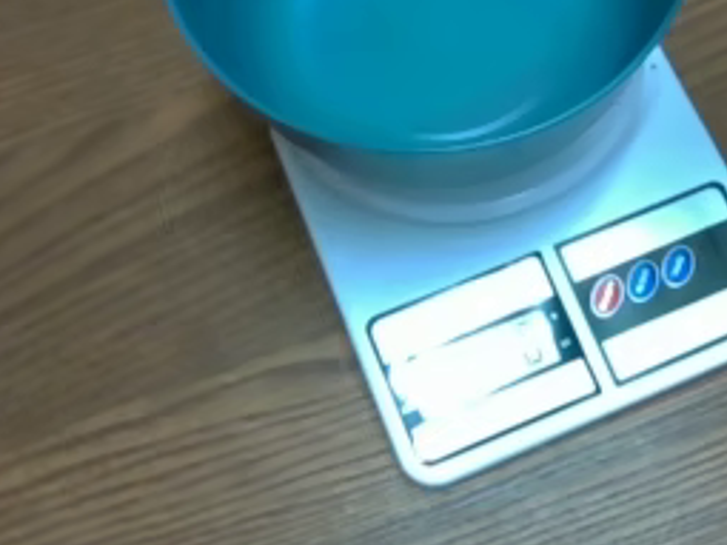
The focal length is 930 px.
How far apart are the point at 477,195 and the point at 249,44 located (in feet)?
0.306

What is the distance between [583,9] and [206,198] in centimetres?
16.2

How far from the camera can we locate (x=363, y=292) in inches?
13.09

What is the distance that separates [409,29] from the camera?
34.6 centimetres

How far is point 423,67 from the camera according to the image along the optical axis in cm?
34.2

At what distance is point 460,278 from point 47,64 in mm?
203

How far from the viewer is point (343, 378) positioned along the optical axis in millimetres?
346

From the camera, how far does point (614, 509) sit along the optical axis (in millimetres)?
315

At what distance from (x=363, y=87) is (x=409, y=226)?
0.176 ft

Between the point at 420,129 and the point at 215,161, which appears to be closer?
the point at 420,129

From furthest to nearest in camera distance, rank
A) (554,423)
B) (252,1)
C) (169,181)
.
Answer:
(169,181) → (252,1) → (554,423)

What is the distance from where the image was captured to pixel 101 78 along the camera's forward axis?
1.332ft

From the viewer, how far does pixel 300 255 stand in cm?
36.5

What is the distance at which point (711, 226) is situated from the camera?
0.324m

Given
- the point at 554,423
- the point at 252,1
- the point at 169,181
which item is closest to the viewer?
the point at 554,423

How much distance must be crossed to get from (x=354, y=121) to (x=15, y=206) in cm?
14.4

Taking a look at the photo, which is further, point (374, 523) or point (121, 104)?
point (121, 104)

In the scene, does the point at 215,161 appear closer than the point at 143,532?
No

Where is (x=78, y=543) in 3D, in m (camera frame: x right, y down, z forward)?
(-0.097, 0.094, 0.340)

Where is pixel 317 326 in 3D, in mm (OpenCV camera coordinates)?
(-16, 20, 355)

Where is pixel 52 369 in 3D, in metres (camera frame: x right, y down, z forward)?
(-0.112, 0.036, 0.364)

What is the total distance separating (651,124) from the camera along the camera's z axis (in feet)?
1.109

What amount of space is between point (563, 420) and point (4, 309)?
214 millimetres
